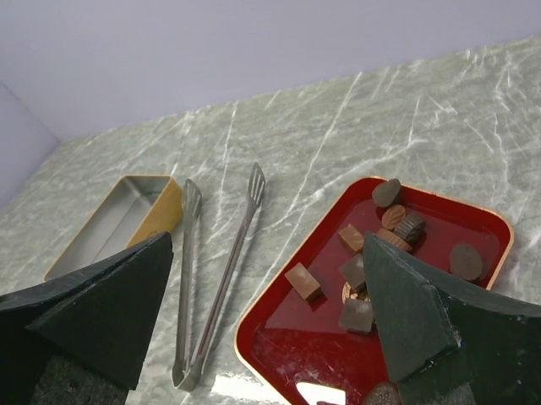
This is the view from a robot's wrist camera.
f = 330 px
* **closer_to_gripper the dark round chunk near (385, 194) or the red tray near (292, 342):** red tray
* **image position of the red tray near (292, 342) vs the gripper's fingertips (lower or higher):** lower
